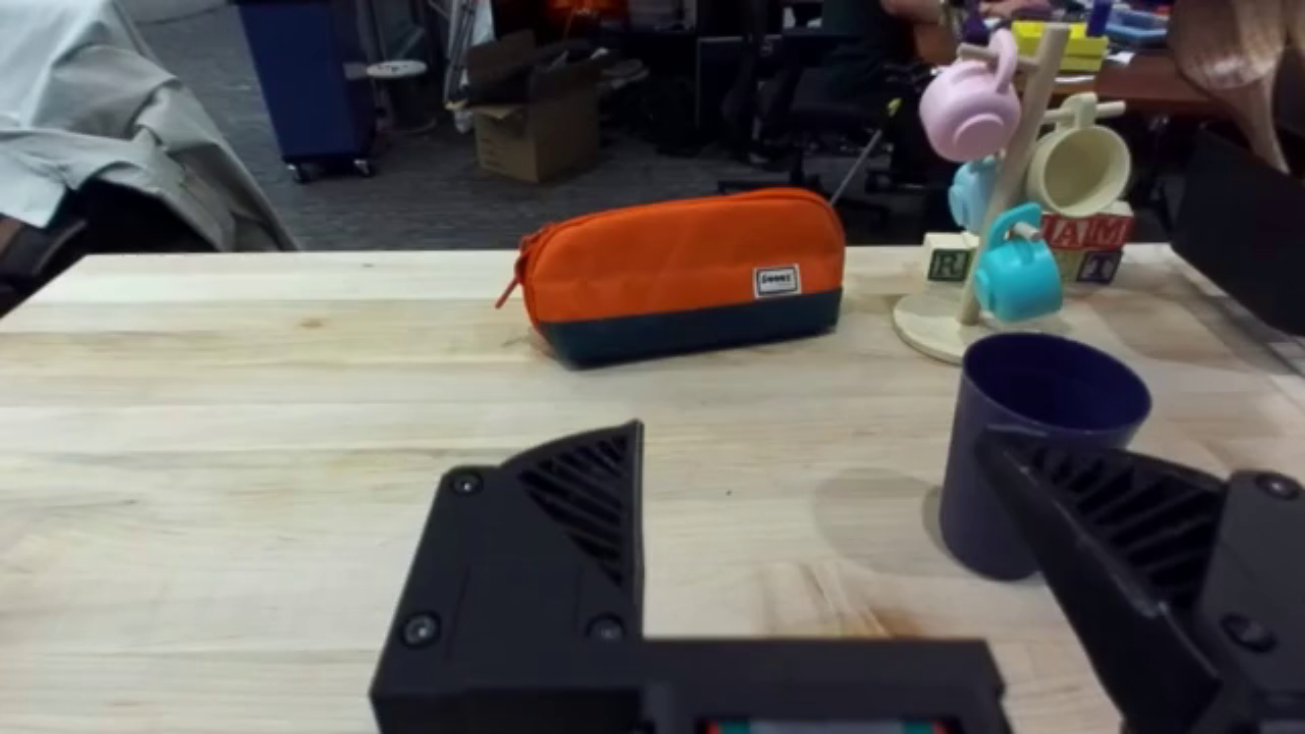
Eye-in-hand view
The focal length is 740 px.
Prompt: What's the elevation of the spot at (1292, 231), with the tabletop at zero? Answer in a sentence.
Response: Its height is 9.5 centimeters.

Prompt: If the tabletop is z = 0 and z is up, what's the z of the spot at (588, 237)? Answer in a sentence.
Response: Its height is 8.6 centimeters.

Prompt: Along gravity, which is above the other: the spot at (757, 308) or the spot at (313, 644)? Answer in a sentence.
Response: The spot at (757, 308) is higher.

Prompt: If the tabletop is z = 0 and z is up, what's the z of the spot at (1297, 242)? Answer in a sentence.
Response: Its height is 9.2 centimeters.

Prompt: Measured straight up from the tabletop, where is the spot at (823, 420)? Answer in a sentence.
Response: Its height is 0.0 centimeters.

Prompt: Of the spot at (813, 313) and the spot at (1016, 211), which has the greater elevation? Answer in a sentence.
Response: It's the spot at (1016, 211).

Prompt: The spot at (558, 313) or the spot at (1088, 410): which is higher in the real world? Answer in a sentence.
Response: It's the spot at (1088, 410).

